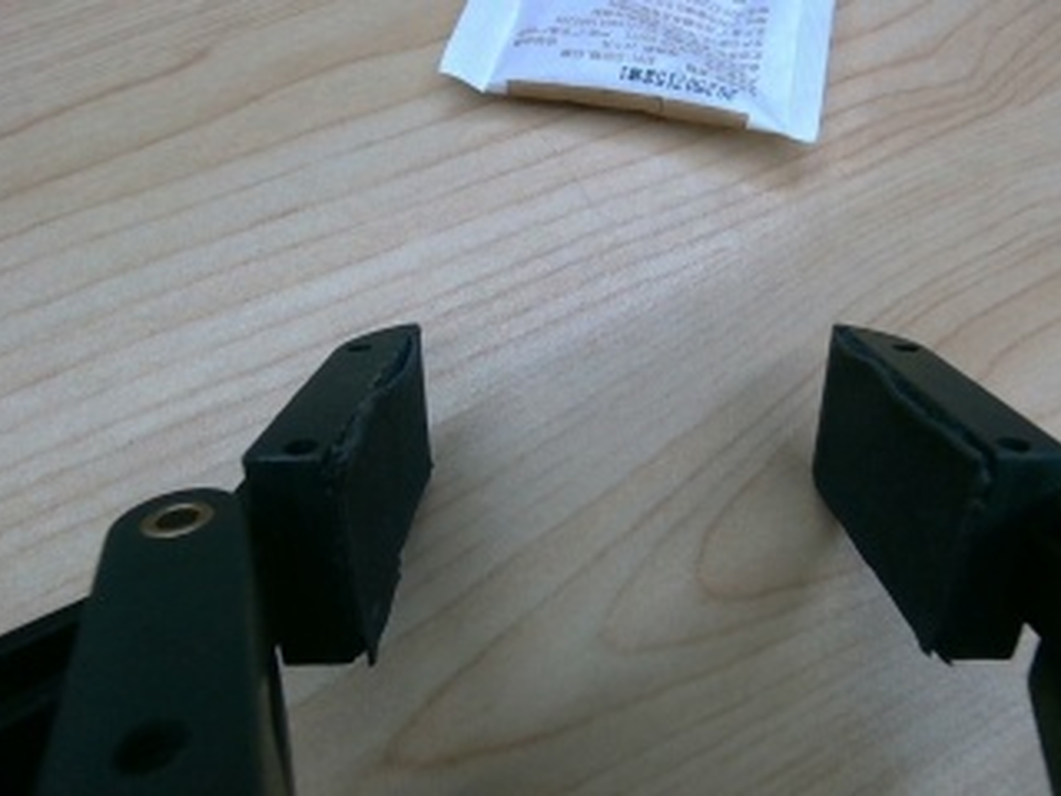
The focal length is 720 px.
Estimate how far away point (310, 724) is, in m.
0.093
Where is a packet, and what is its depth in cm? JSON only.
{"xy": [644, 58], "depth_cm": 12.8}
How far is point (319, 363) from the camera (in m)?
0.113
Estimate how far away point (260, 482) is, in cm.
6.6
